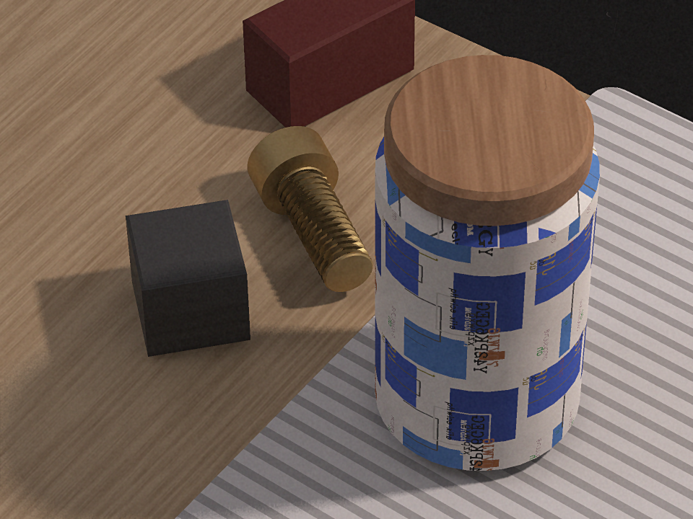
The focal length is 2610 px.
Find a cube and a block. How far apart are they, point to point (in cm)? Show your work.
Cube: pixel (188, 277), depth ≈ 91.9 cm
Block: pixel (325, 54), depth ≈ 100.4 cm
Offset in the image plane ≈ 9.8 cm
Depth offset = 100.4 − 91.9 = 8.5 cm
Straight-line distance = √(offset in the image plane² + depth offset²) = √(9.8² + 8.5²) = 13.0 cm
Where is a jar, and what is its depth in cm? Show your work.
Position in the image: (483, 260)
Edges: (375, 262), (591, 262)
Apparent size = 591 − 375 = 216 px
Real size ≈ 7.1 cm
Depth = focal length × real size / apparent size = 2610 × 7.1 / 216 = 85.8 cm
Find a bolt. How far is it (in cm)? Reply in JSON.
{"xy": [310, 202], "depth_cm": 96.4}
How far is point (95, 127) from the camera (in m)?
1.026
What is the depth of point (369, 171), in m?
1.008
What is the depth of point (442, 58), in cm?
105.1
